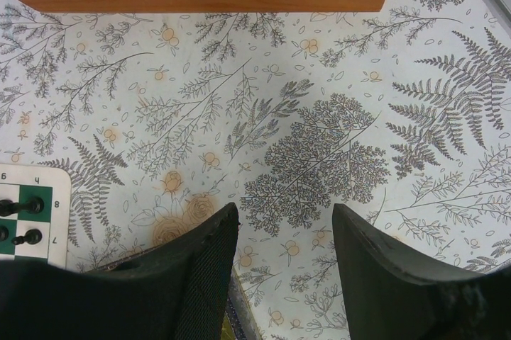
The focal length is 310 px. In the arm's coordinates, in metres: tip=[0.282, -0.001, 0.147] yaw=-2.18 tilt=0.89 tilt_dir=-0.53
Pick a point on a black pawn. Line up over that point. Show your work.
Black pawn: at (33, 236)
Where the gripper would land: (301, 195)
Error right in the image: about -0.273 m
Error up in the image: about -0.043 m
Image right, in the arm's axes = (cos(yaw), sin(yaw)) = (cos(-2.18), sin(-2.18)) = (-0.572, -0.820)
Image up, in the arm's axes = (-sin(yaw), cos(yaw)) = (0.820, -0.572)
Move = error right * image right + error up * image up = -0.273 * (-0.572, -0.820) + (-0.043) * (0.820, -0.572) = (0.121, 0.248) m
Goal = tip + move = (0.282, -0.001) + (0.121, 0.248) = (0.403, 0.247) m
Length of the move = sqrt(0.121^2 + 0.248^2) = 0.276 m
Lined up before moving (within 0.02 m)? 0.276 >= 0.02, so no
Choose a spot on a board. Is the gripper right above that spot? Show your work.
Board: at (13, 182)
Where the gripper would land: (301, 195)
Error right in the image: about -0.301 m
Error up in the image: about 0.012 m
Image right, in the arm's axes = (cos(yaw), sin(yaw)) = (cos(-2.18), sin(-2.18)) = (-0.572, -0.820)
Image up, in the arm's axes = (-sin(yaw), cos(yaw)) = (0.820, -0.572)
Move = error right * image right + error up * image up = -0.301 * (-0.572, -0.820) + 0.012 * (0.820, -0.572) = (0.182, 0.240) m
Goal = tip + move = (0.282, -0.001) + (0.182, 0.240) = (0.464, 0.239) m
Length of the move = sqrt(0.182^2 + 0.240^2) = 0.301 m
Lined up (within 0.02 m)? 0.301 >= 0.02, so no
